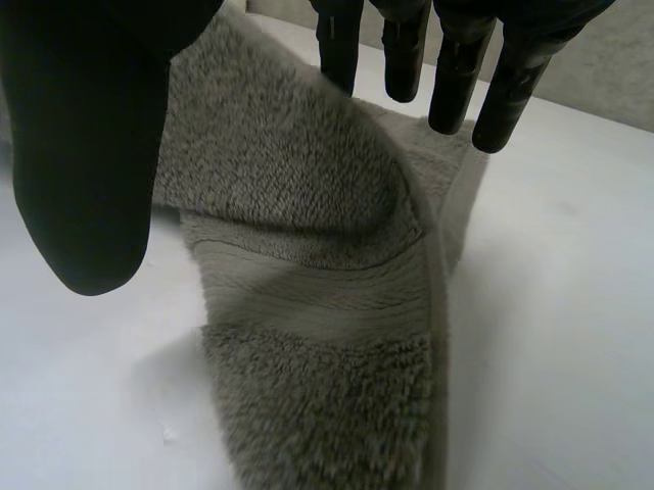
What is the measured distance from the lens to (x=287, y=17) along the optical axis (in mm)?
814

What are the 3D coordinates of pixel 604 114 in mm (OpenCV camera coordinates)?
(368, -167, 523)

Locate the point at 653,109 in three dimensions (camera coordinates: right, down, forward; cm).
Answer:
(40.5, -16.2, 49.0)

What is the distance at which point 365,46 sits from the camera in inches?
27.74

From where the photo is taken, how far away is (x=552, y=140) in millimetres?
416

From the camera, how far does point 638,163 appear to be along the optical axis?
1.289ft

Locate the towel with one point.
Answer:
[307,265]

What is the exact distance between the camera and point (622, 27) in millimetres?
481

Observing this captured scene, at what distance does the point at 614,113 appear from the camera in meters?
0.515

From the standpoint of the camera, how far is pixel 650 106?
49.0 cm

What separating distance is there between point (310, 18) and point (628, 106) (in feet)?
1.846

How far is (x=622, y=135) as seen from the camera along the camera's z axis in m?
0.448
